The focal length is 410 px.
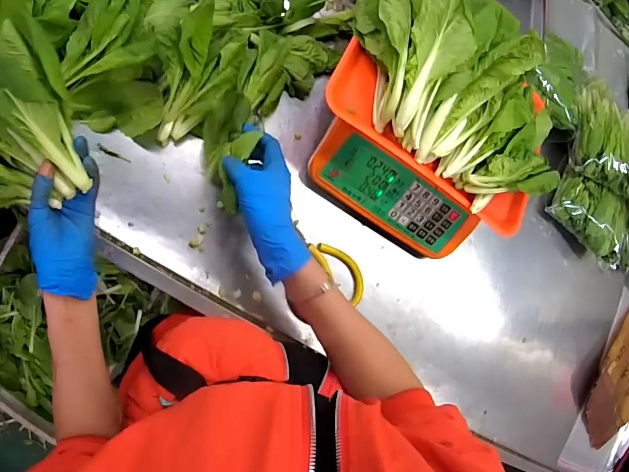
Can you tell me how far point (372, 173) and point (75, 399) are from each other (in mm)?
423

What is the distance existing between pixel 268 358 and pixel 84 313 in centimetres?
18.9

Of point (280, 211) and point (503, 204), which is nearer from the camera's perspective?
point (280, 211)

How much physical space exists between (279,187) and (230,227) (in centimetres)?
12.4

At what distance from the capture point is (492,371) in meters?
0.611

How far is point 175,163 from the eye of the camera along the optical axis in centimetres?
49.5

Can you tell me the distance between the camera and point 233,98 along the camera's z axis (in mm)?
462

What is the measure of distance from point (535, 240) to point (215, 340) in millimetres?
559

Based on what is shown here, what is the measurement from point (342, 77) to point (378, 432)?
0.358 m

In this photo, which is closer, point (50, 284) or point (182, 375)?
point (50, 284)

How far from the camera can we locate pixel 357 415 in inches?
10.31

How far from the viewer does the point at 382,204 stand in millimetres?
529

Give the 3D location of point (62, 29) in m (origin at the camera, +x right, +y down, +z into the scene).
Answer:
(-0.295, -0.264, 0.394)

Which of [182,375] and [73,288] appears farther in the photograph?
[182,375]

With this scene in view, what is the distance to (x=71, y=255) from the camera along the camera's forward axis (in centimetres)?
33.5

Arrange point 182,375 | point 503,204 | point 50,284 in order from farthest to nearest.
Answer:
point 503,204
point 182,375
point 50,284

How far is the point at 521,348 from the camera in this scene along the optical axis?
63.1 centimetres

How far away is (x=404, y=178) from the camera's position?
0.506 m

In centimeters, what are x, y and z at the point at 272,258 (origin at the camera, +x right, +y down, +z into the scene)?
(-4.1, 2.3, 40.5)

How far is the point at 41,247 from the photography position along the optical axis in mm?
316

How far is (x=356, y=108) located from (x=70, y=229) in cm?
32.7

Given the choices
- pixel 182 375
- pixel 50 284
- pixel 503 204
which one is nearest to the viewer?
pixel 50 284

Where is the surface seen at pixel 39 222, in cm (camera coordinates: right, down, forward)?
(-24.4, -1.3, 31.2)
